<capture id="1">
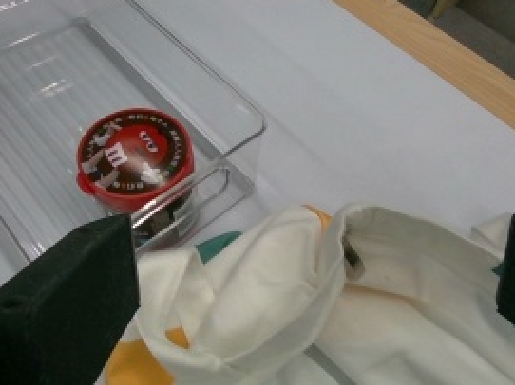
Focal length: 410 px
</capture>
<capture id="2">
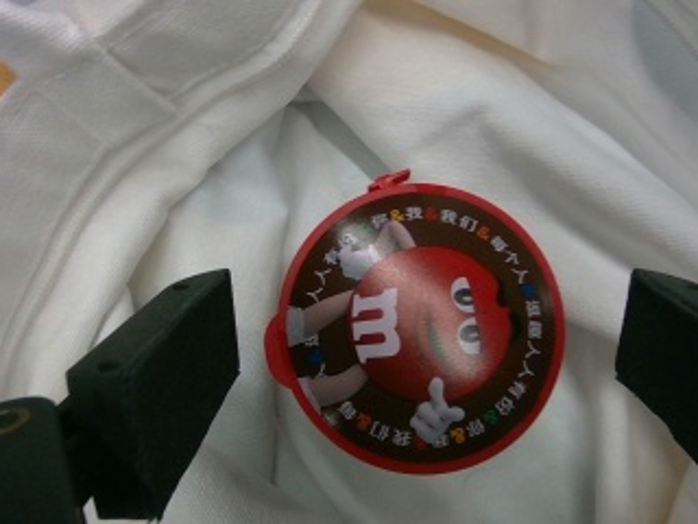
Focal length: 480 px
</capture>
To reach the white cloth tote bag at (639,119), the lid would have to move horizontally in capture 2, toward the right.
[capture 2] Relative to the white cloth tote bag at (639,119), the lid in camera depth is closer.
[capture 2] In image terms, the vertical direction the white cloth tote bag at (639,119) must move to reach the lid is down.
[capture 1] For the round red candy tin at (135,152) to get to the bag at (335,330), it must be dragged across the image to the right.
